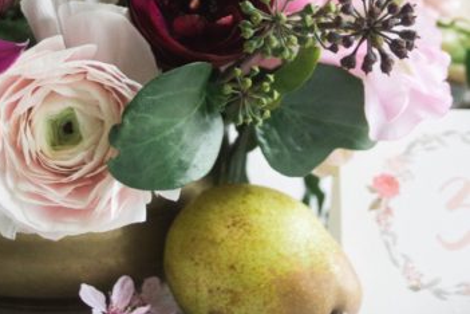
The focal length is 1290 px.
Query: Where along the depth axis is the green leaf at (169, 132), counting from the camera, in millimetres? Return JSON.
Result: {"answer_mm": 524}
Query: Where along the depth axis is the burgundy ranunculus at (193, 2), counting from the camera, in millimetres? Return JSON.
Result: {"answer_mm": 551}
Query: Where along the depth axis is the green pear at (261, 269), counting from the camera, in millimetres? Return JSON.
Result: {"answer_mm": 550}
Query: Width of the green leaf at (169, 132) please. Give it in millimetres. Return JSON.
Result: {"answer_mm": 58}
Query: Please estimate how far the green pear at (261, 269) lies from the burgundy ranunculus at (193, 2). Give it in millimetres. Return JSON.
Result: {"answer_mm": 118}
